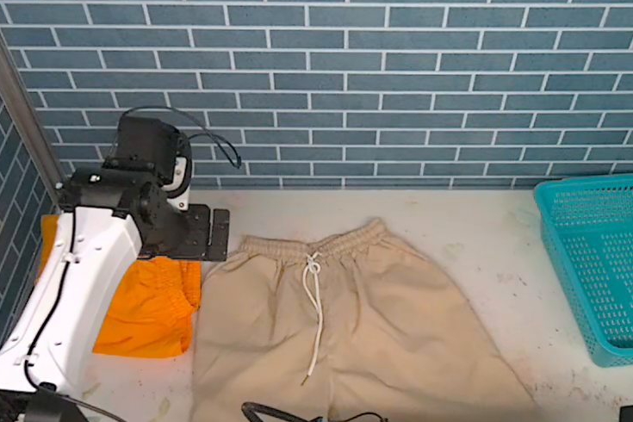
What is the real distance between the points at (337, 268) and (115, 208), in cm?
56.9
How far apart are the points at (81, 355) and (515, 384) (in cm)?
67.1
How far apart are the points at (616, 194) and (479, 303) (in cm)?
32.5
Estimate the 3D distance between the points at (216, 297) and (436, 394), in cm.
39.0
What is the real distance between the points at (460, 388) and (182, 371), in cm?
43.0
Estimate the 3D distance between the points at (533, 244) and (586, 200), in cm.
12.1
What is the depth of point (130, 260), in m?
0.589
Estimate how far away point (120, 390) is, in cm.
97.7
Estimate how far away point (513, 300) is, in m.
1.089
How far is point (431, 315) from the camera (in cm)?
105.0
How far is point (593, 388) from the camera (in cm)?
97.3
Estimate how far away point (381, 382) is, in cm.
96.1
